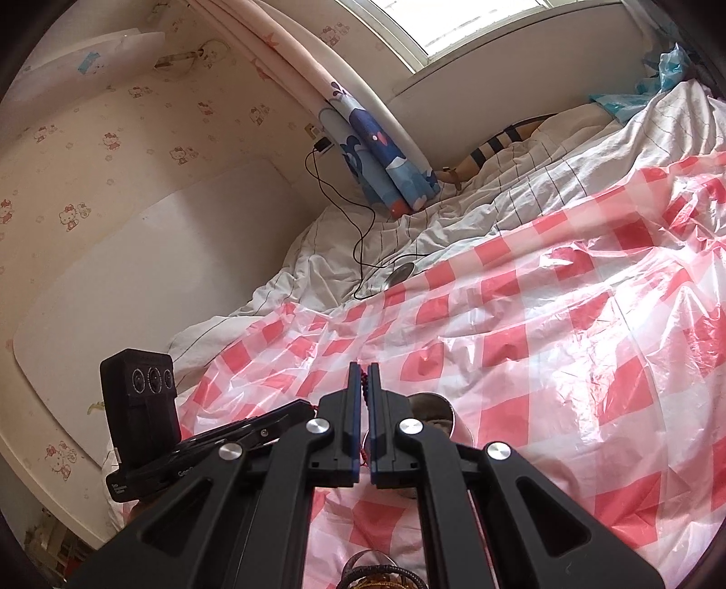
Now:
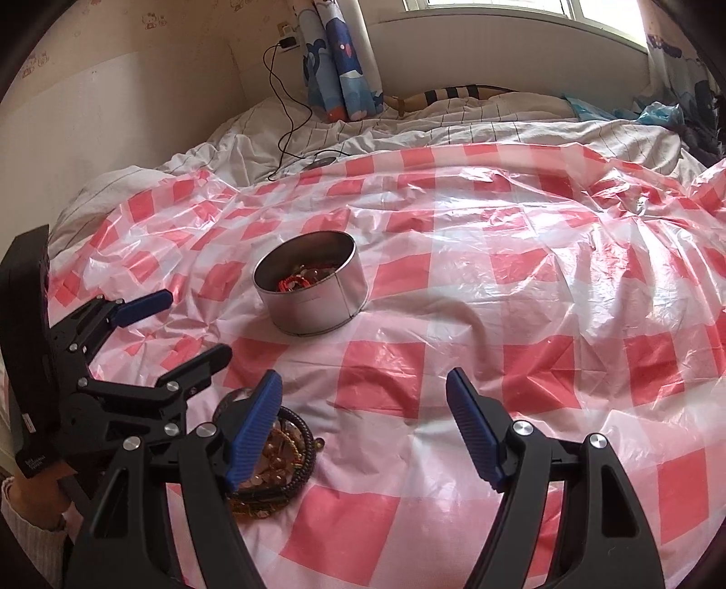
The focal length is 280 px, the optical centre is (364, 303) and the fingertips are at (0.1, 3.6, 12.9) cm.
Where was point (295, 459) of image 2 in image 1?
out of view
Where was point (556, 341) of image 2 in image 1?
[645, 481]
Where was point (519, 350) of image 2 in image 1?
[609, 498]
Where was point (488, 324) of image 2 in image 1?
[583, 479]
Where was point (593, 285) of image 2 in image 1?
[687, 390]
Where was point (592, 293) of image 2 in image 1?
[686, 402]
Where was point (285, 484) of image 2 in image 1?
out of view
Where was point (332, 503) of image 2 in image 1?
out of view
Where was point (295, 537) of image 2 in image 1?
out of view
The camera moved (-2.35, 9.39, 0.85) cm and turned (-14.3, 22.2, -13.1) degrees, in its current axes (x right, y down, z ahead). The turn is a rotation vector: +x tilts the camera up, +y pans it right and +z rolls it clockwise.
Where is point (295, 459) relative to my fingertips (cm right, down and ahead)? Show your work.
Match in image 1: out of view, so can't triangulate
Estimated depth ≈ 15.2 cm
Right of the camera ≈ -4.4 cm
Down from the camera ≈ 9.8 cm
Offset = (right, down, depth) − fingertips = (-4.4, 9.8, 15.2) − (0.1, 3.6, 12.9) = (-4.5, 6.2, 2.3) cm
Would closing now pinch that exact spot? no
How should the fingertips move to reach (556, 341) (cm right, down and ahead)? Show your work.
Match in image 1: (645, 481)
Lens distortion: too large to triangulate
Estimated depth ≈ 15.8 cm
Right of the camera ≈ 13.2 cm
Down from the camera ≈ 2.6 cm
Offset = (right, down, depth) − fingertips = (13.2, 2.6, 15.8) − (0.1, 3.6, 12.9) = (13.1, -1.0, 2.9) cm
Would closing now pinch that exact spot? no
